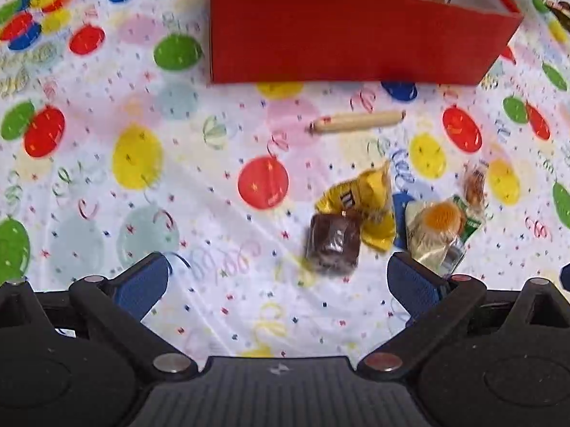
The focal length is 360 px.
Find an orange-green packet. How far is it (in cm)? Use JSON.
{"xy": [438, 230], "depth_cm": 22.2}
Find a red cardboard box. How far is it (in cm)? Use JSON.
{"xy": [353, 42], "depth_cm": 27.0}
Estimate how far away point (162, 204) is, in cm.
24.1
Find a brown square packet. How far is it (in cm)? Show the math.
Location: (333, 242)
Edge pixels: (307, 242), (361, 243)
Size in pixels = sqrt((361 - 307)^2 + (243 - 242)^2) = 54 px
Actual size ≈ 3.4 cm
Depth = focal length * actual size / size in pixels = 360 * 3.4 / 54 = 22.7 cm
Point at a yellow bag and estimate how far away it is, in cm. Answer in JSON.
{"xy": [358, 201], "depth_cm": 22.8}
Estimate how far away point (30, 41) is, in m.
0.306
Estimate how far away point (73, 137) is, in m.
0.257
